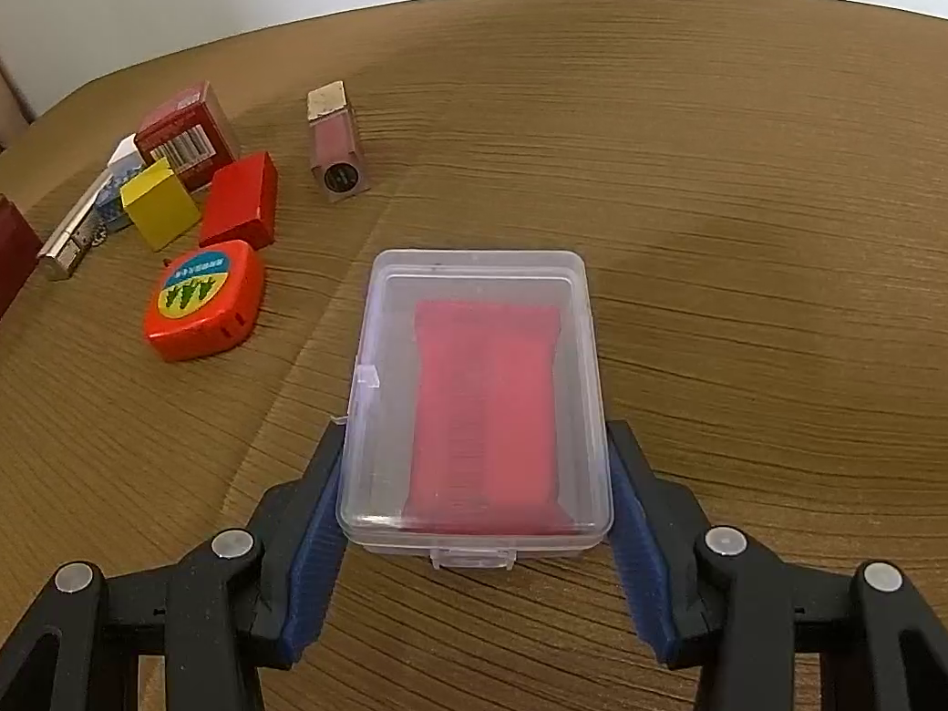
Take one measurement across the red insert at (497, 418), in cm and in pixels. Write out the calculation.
Physical span ≈ 2.6 cm
Edges: (416, 415), (553, 421)
Span in pixels = √((553 − 416)² + (421 − 415)²) = 137 px
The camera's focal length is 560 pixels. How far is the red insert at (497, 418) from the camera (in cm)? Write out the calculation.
Distance from the camera = focal length × physical span ÷ span in pixels = 560 × 2.6 ÷ 137 = 10.6 cm
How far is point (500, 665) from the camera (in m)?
0.11
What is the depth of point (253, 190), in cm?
24.4
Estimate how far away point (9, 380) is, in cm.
23.5
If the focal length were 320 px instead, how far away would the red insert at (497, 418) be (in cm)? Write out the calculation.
Distance from the camera = focal length × physical span ÷ span in pixels = 320 × 2.6 ÷ 137 = 6.1 cm
